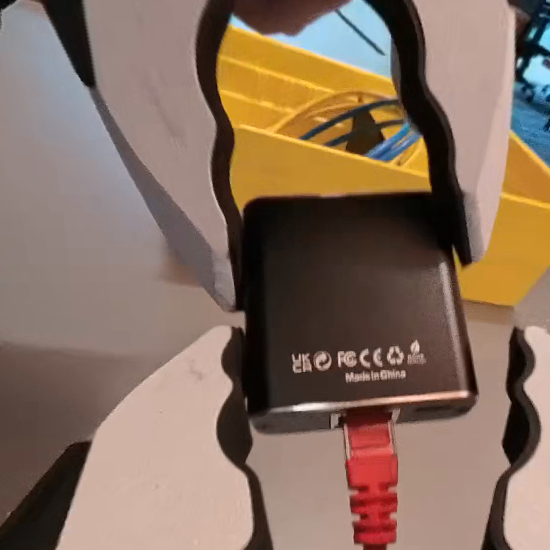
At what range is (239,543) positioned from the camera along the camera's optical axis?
0.227 feet

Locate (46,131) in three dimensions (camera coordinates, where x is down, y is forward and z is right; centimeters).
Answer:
(-10.3, 48.3, -16.9)

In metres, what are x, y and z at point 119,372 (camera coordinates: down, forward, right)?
(0.054, 0.289, -0.077)

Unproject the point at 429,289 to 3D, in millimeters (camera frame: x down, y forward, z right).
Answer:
(4, 123, 37)

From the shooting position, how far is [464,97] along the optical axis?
0.397 ft

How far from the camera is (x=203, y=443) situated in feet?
0.29

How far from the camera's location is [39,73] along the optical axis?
1.862 ft

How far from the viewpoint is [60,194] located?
414 mm

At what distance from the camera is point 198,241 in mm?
130

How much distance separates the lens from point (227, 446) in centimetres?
9.5

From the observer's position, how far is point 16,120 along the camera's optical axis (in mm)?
485

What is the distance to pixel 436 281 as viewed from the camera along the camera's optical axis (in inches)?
4.89
